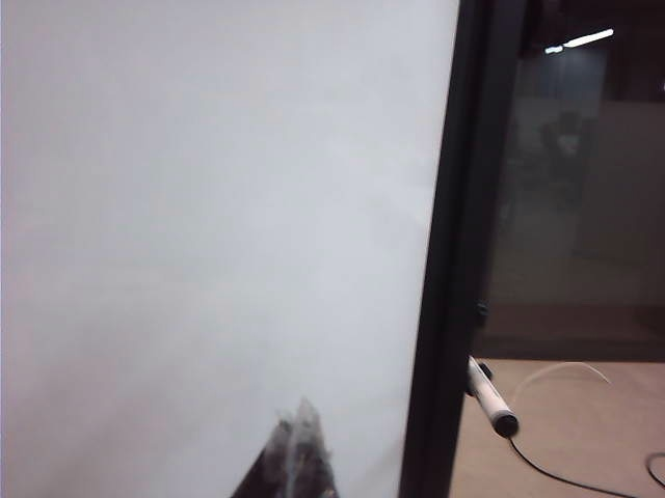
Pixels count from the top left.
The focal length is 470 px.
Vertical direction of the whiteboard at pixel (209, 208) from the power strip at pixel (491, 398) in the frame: up
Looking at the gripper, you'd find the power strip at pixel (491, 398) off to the right in this shot.
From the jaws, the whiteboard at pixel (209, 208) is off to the left as seen in the photo.
